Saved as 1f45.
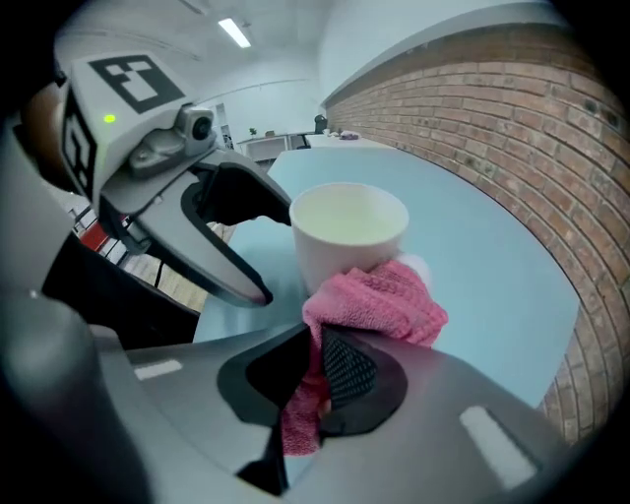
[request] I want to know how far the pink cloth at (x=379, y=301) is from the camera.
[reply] around 3.5 in
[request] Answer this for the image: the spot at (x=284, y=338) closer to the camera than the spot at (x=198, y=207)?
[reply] yes
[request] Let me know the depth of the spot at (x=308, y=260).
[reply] around 4.5 in
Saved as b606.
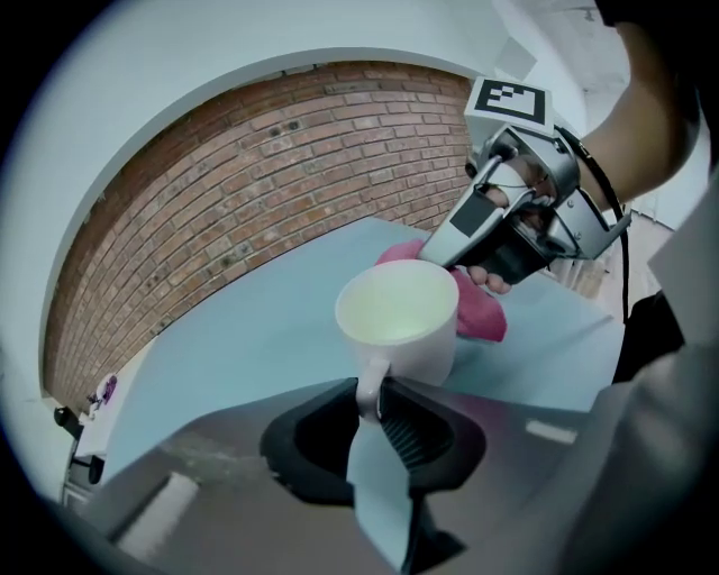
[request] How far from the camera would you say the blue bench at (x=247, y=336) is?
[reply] around 10.9 in
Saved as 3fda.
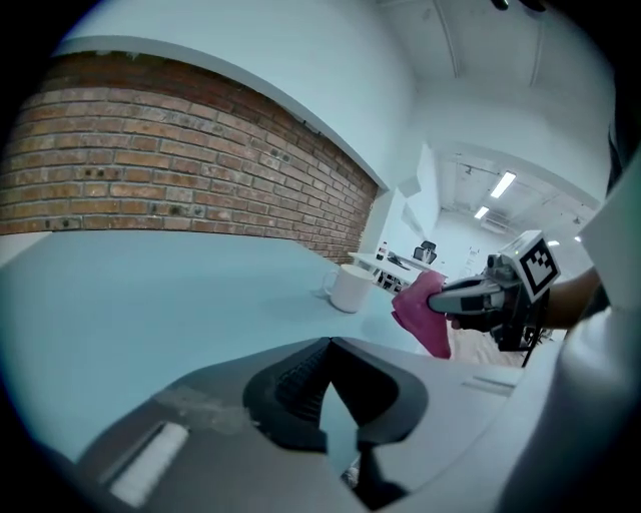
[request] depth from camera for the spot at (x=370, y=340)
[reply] around 10.2 in
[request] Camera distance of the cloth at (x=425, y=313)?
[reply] around 7.6 in
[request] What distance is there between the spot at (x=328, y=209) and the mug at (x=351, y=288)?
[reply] around 32.8 in
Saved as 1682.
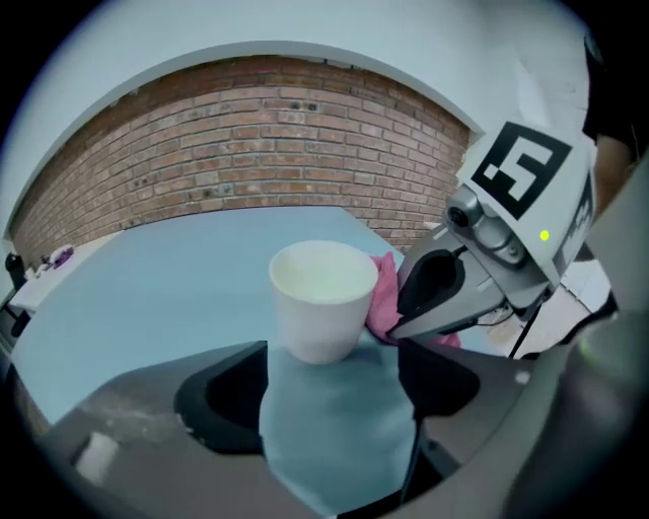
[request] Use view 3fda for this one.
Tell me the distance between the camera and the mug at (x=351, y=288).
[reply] around 12.0 in
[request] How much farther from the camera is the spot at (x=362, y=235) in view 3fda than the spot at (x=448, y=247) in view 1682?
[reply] 55.0 in
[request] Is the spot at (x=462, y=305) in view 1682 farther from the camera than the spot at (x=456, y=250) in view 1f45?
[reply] no
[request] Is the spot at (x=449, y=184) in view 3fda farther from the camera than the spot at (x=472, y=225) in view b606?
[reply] yes
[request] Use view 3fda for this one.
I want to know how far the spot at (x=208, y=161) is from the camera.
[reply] around 17.7 in
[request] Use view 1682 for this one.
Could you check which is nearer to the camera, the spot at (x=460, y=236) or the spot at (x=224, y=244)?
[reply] the spot at (x=460, y=236)
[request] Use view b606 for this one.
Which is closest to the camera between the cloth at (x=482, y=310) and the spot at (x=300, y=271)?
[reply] the cloth at (x=482, y=310)
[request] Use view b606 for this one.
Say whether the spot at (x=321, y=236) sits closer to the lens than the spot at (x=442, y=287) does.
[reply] no
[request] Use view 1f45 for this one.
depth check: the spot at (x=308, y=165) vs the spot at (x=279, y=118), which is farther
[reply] the spot at (x=279, y=118)
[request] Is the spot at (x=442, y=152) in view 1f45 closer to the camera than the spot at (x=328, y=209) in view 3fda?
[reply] yes
